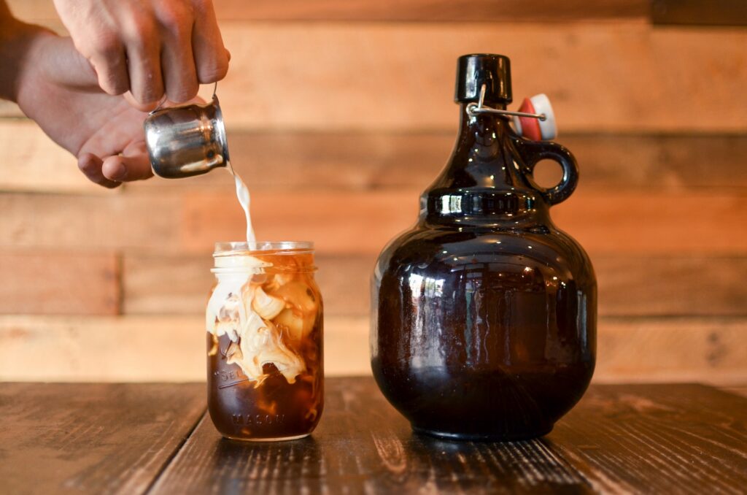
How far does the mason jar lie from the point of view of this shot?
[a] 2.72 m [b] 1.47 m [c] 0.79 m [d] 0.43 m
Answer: [c]
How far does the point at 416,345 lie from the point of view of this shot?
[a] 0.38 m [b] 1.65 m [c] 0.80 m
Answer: [c]
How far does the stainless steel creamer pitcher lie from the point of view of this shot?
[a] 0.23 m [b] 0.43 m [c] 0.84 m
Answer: [c]
